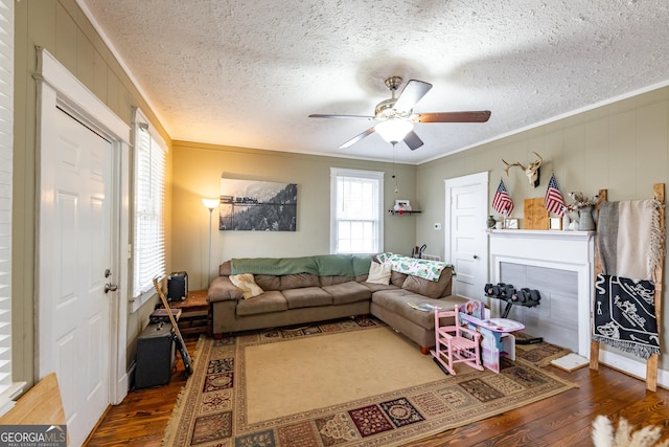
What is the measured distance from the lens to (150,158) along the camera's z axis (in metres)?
2.82

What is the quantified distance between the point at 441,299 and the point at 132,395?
3316 millimetres

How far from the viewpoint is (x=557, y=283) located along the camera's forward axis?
125 inches

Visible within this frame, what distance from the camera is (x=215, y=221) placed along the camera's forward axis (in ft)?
14.0

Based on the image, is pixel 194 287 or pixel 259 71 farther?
pixel 194 287

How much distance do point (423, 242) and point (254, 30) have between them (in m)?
4.45

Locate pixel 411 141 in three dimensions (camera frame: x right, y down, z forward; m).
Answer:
(0.76, -0.81, 2.77)

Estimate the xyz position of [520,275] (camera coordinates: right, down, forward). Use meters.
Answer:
(2.38, 0.67, 3.56)

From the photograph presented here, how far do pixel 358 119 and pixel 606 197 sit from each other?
268cm

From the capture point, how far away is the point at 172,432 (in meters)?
1.84

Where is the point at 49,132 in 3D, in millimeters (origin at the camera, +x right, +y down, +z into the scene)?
(-1369, -437, 1337)

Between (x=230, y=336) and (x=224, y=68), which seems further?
(x=230, y=336)

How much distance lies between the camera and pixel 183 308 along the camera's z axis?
3.35m

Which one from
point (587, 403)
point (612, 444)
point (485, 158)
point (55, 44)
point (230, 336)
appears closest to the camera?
point (55, 44)

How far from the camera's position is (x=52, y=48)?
4.47 ft

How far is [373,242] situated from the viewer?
5211mm

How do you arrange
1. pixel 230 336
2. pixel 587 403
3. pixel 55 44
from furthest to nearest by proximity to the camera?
pixel 230 336
pixel 587 403
pixel 55 44

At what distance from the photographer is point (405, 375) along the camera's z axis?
260 centimetres

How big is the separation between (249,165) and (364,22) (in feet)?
10.3

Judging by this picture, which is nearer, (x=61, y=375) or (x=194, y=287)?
(x=61, y=375)

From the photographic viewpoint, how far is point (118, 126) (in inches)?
81.7

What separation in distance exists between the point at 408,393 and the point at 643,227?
8.37ft

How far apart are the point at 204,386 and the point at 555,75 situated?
13.0 feet
